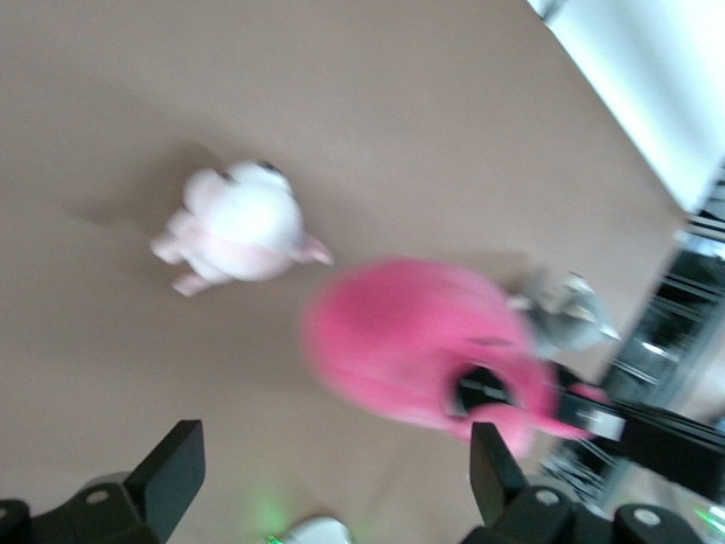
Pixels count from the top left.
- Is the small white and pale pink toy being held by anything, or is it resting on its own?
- It is resting on the beige surface with nothing holding it.
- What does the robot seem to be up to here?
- It seems to be handling or sorting soft toys on a plain beige surface.
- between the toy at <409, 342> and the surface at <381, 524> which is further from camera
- the surface at <381, 524>
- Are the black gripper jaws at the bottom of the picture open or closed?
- Open, with a wide gap.
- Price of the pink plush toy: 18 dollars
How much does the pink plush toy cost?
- The pink plush toy costs 18 dollars.
